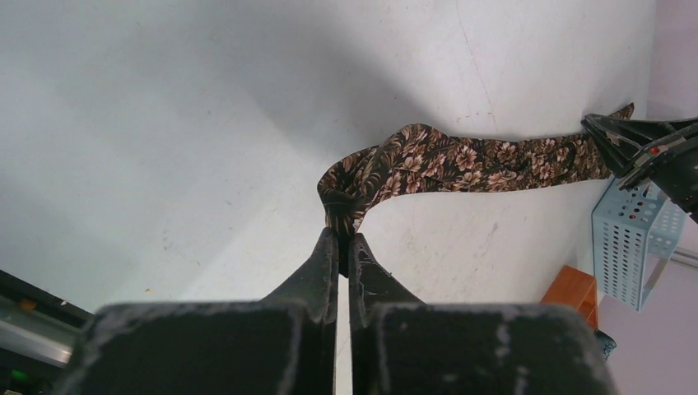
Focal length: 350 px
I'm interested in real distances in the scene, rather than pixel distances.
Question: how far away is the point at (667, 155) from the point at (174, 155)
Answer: Roughly 0.495 metres.

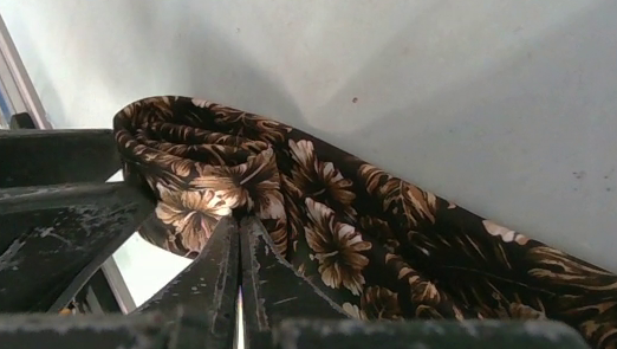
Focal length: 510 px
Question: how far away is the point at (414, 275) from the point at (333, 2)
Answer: Roughly 0.064 metres.

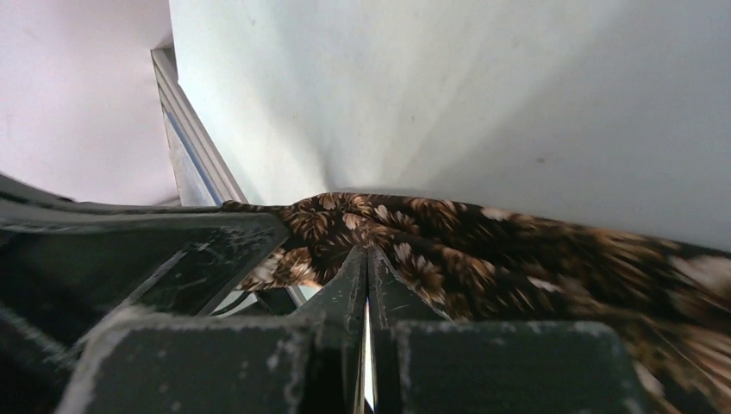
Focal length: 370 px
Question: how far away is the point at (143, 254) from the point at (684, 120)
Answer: Roughly 0.165 metres.

